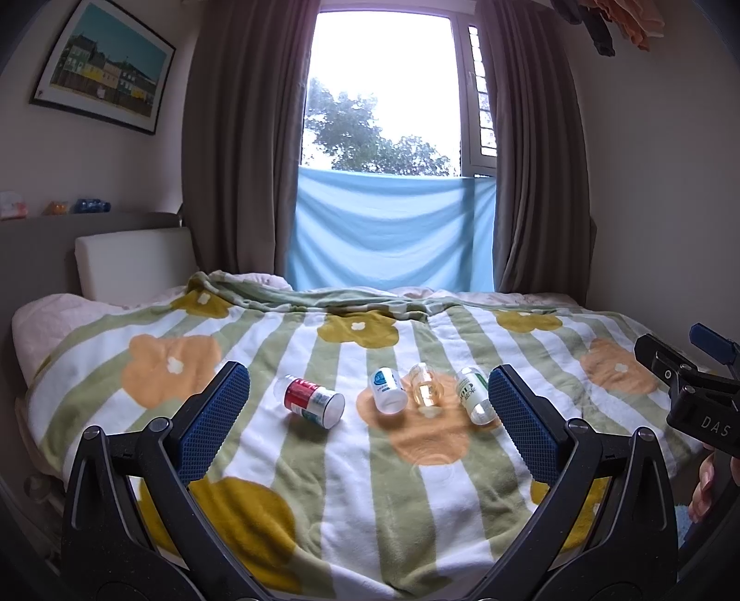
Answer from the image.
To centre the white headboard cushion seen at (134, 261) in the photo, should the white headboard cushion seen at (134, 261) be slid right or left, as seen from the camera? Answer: Right
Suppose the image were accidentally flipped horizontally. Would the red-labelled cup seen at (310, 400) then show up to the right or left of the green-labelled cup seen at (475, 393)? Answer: Right
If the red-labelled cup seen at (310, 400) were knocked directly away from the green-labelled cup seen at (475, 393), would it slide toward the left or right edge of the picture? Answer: Left
